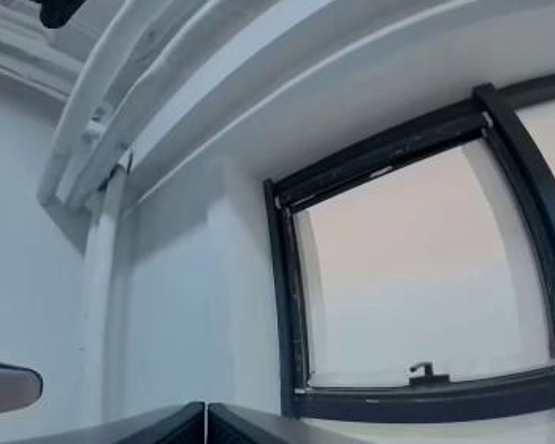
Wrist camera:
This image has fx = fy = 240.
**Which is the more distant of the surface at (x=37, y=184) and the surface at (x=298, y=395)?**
The surface at (x=37, y=184)

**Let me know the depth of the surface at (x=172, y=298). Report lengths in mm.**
799 mm

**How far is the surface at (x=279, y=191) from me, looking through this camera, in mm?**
1034 mm

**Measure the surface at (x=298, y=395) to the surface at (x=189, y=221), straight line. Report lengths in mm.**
752 mm

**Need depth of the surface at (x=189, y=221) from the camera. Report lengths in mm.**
897 mm

